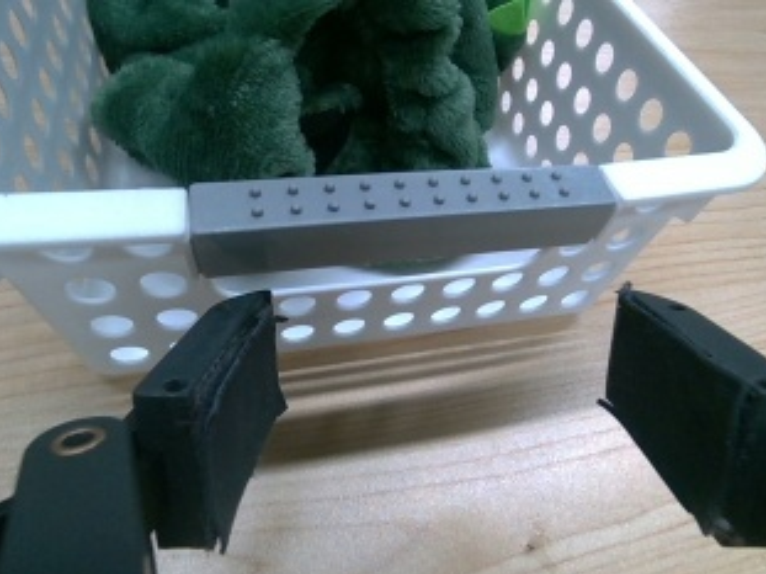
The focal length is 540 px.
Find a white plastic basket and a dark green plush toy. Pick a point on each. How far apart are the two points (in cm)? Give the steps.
White plastic basket: pixel (75, 232), depth ≈ 8.5 cm
Dark green plush toy: pixel (259, 89), depth ≈ 12.4 cm
Gap in the image plane ≈ 4.3 cm
Depth gap = 12.4 - 8.5 = 3.9 cm
Distance = √(gap in the image plane² + depth gap²) = √(4.3² + 3.9²) = 5.8 cm
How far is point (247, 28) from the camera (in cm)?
12.6
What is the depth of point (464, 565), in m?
0.132
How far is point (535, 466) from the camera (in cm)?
14.9
